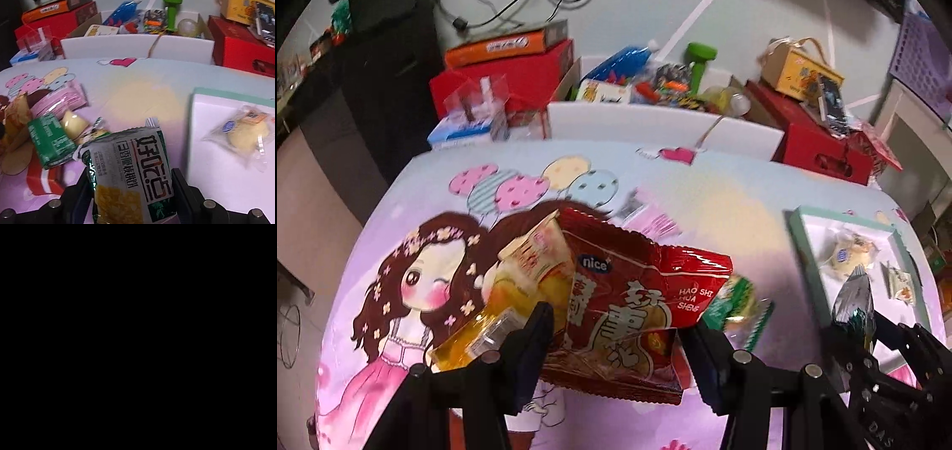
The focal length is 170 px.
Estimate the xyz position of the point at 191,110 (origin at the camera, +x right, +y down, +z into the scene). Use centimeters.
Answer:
(7.5, -0.3, 22.7)

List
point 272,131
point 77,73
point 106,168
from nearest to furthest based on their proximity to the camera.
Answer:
1. point 106,168
2. point 272,131
3. point 77,73

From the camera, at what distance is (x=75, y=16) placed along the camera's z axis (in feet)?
1.575

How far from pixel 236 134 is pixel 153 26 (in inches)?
19.37

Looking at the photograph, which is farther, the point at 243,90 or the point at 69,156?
the point at 243,90

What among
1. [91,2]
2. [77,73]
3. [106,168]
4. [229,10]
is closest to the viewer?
[106,168]

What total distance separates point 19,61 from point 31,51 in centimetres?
5.8

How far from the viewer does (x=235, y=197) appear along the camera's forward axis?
0.507ft

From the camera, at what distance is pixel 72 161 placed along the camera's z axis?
203 millimetres

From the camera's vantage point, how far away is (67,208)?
6.9cm

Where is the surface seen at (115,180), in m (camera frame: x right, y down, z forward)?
(-0.012, 0.038, 0.089)

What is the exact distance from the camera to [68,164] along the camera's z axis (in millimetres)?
201

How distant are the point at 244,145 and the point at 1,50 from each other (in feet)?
2.640

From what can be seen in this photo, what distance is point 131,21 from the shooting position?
1.837 ft

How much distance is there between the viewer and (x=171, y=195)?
0.090m

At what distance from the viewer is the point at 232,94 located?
0.242 m

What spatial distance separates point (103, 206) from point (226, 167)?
165mm

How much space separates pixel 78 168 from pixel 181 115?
0.165 m

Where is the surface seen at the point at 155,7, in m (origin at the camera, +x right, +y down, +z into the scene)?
(0.075, -0.421, 0.591)

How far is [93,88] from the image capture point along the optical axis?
30.5cm

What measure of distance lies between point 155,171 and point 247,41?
46.1cm

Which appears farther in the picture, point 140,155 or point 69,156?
point 69,156

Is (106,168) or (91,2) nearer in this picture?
(106,168)
